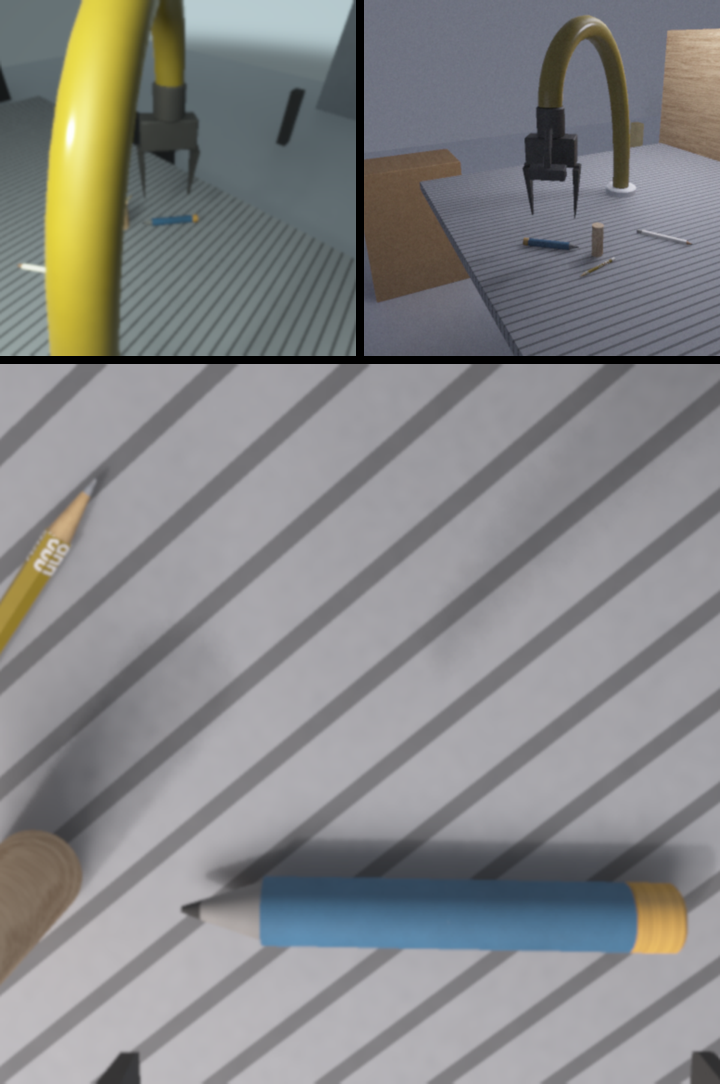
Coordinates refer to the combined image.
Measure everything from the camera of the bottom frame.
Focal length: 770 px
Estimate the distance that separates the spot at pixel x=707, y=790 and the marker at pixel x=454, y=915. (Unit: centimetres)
That's roughly 7.5 cm.
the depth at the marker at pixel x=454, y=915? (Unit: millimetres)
That's 190 mm.
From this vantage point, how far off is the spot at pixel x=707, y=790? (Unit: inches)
Around 7.9 in.
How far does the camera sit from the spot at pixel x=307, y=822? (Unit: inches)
Close to 8.0 in.
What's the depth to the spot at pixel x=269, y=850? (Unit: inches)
Depth: 8.1 in.
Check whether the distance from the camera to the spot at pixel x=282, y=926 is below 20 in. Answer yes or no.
yes
